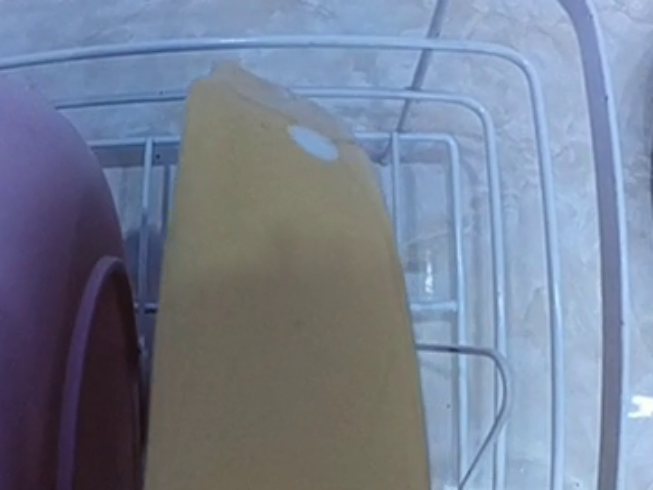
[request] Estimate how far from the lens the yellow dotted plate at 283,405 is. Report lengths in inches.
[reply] It's about 2 in away.
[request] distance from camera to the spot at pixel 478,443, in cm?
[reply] It's about 23 cm away.
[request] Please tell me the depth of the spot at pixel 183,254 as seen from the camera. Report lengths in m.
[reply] About 0.07 m.
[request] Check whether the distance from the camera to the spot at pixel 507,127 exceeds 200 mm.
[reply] Yes
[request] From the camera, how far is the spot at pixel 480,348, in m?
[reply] I'd say 0.24 m.
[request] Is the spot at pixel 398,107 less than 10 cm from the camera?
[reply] No
